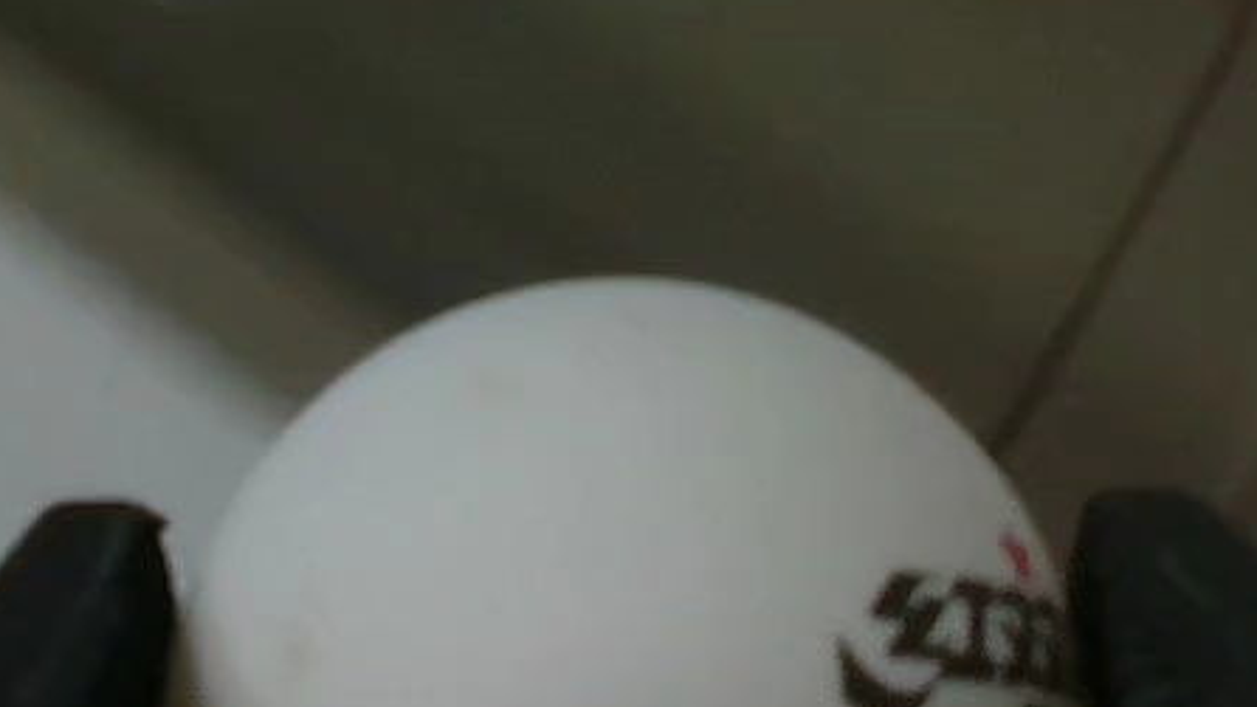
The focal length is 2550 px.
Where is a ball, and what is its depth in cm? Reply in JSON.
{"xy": [624, 697], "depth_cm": 9.5}
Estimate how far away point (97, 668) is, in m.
0.099
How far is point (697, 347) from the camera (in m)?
0.109
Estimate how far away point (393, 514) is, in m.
0.103
